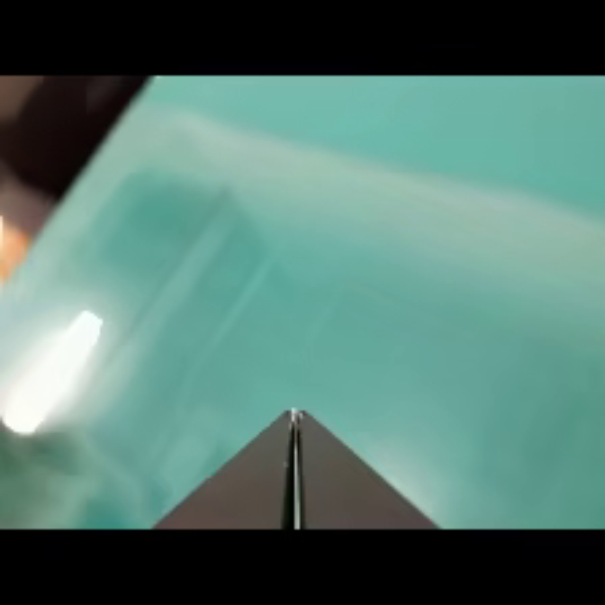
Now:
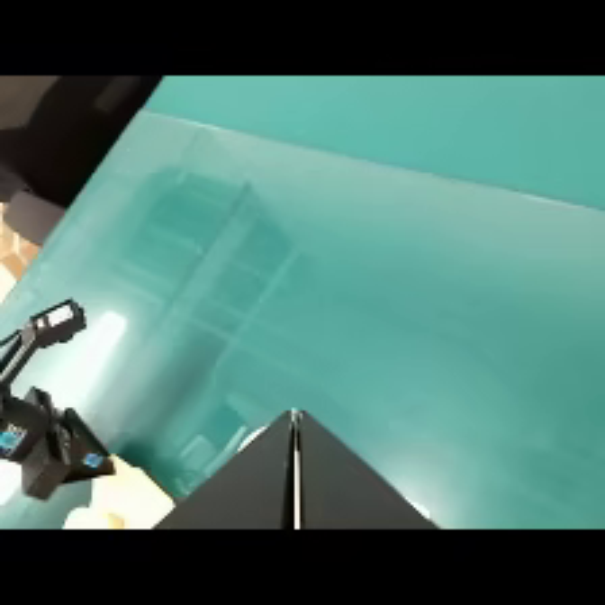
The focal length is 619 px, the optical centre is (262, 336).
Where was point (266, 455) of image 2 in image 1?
on the gripper
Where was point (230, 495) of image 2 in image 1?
on the gripper
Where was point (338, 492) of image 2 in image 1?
on the gripper
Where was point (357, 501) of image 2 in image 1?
on the gripper
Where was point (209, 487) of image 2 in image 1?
on the gripper
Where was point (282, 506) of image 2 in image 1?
on the gripper
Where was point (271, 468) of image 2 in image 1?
on the gripper
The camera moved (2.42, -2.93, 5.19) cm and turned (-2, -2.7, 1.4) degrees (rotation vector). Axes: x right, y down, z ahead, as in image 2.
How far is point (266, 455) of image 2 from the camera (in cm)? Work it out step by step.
Same point in image 1: it moves with the camera, so can't triangulate
Depth ≈ 13.5 cm
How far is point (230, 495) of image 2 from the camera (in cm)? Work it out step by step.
Same point in image 1: it moves with the camera, so can't triangulate
Depth ≈ 11.4 cm
